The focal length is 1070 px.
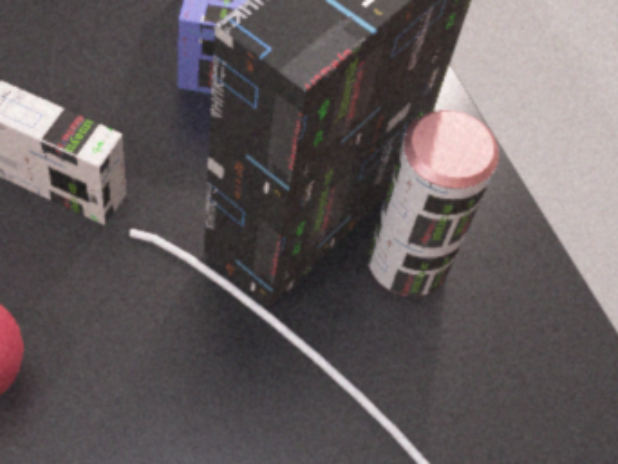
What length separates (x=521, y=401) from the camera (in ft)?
2.208

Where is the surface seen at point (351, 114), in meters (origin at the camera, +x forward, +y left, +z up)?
(0.574, -0.022, 0.062)

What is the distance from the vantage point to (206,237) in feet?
2.240

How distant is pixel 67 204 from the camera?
705 mm

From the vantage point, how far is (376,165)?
2.210 ft

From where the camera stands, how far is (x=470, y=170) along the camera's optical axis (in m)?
0.594

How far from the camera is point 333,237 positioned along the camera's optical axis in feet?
2.298

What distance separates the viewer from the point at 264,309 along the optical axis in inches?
26.88

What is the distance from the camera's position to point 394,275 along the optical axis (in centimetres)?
68.2

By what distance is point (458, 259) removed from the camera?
72.2 centimetres
